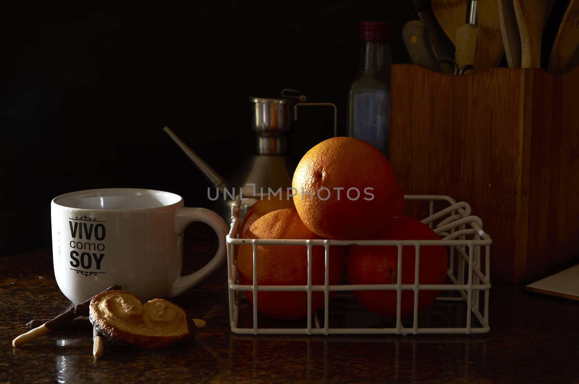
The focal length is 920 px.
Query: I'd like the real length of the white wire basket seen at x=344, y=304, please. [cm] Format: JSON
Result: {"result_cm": 20.1}
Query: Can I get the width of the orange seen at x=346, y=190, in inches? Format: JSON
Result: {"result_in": 3.2}
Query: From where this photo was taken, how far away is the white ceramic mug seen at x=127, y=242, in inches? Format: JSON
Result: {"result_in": 27.3}
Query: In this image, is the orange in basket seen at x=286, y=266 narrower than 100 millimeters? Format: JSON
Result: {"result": true}
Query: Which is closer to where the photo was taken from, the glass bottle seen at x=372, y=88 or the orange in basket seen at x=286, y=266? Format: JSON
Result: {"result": "orange in basket"}
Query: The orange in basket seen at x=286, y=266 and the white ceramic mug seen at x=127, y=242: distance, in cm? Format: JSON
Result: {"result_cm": 12.4}
